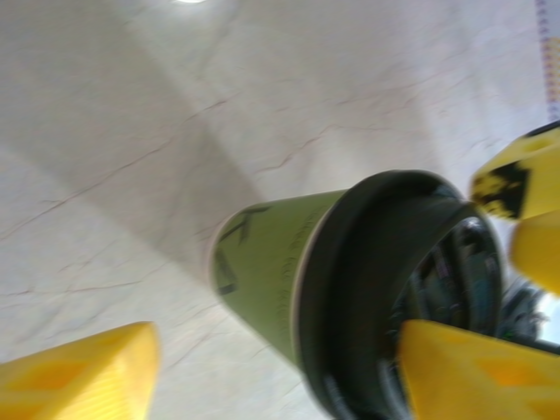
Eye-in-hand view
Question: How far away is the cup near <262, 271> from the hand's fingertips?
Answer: 33 mm

